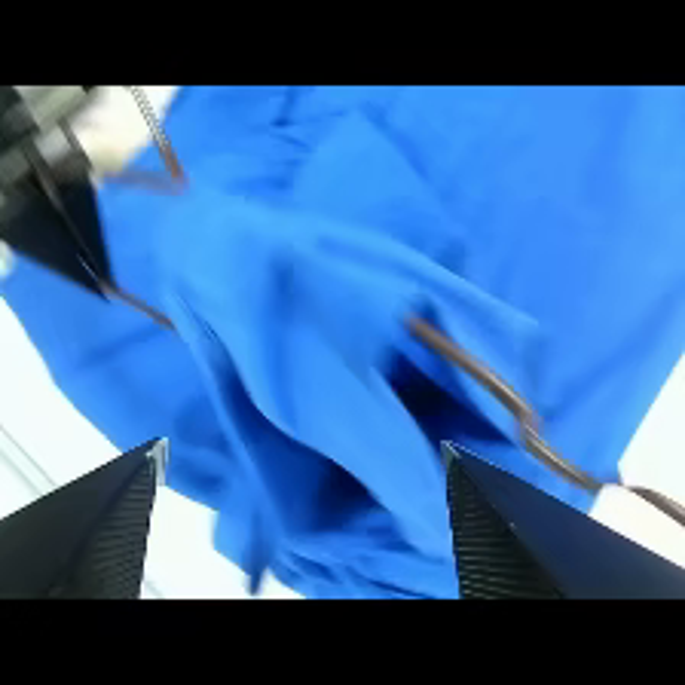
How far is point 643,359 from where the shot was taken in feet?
1.490

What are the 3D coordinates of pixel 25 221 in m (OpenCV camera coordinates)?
(-0.207, -0.121, 0.539)

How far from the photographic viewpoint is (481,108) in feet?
1.637

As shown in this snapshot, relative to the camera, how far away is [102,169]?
1.879ft

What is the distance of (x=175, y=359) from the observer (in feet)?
1.746

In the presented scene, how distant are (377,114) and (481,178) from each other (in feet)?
0.312

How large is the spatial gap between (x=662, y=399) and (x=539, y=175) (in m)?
0.170

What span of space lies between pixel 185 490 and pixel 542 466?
0.822 ft

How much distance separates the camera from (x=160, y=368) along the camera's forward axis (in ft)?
1.752

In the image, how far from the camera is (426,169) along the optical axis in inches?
20.16

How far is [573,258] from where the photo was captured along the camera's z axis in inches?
18.53

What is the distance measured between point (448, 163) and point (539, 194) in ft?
0.226

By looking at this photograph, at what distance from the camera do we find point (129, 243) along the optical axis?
0.544 m

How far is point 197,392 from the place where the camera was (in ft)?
1.713

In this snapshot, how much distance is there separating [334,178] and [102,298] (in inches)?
7.94

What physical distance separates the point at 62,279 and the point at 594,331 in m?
0.403

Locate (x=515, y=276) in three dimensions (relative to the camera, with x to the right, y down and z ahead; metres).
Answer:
(0.150, -0.070, 0.481)

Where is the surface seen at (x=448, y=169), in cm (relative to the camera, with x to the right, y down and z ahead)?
(11.0, -15.1, 50.7)
